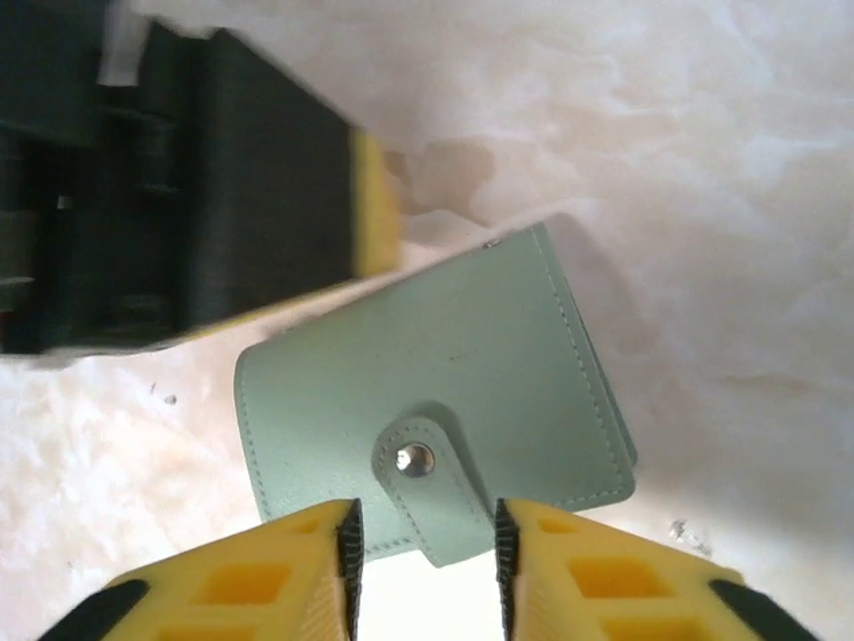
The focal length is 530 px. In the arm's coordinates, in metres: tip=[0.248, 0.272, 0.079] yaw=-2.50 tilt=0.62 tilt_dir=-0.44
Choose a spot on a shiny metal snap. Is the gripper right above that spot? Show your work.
Shiny metal snap: at (416, 461)
Spot straight below the gripper: (489, 473)
Error right in the picture ≈ -0.020 m
Error up in the picture ≈ 0.003 m
Picture right, in the arm's axes = (cos(yaw), sin(yaw)) = (cos(-2.50), sin(-2.50)) = (-0.801, -0.598)
Picture up, in the arm's axes = (-sin(yaw), cos(yaw)) = (0.598, -0.801)
Move = error right × picture right + error up × picture up = -0.020 × (-0.801, -0.598) + 0.003 × (0.598, -0.801) = (0.018, 0.010) m
Target = tip + move = (0.248, 0.272) + (0.018, 0.010) = (0.266, 0.282) m
Distance to move = √(0.018² + 0.010²) = 0.021 m
Lined up (within 0.02 m)? 0.021 ≥ 0.02, so no
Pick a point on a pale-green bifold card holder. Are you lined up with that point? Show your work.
Pale-green bifold card holder: at (446, 394)
Spot straight below the gripper: (489, 473)
Error right in the picture ≈ -0.012 m
Error up in the picture ≈ 0.021 m
Picture right, in the arm's axes = (cos(yaw), sin(yaw)) = (cos(-2.50), sin(-2.50)) = (-0.801, -0.598)
Picture up, in the arm's axes = (-sin(yaw), cos(yaw)) = (0.598, -0.801)
Move = error right × picture right + error up × picture up = -0.012 × (-0.801, -0.598) + 0.021 × (0.598, -0.801) = (0.022, -0.010) m
Target = tip + move = (0.248, 0.272) + (0.022, -0.010) = (0.270, 0.262) m
Distance to move = √(0.022² + (-0.010)²) = 0.024 m
Lined up (within 0.02 m)? 0.024 ≥ 0.02, so no
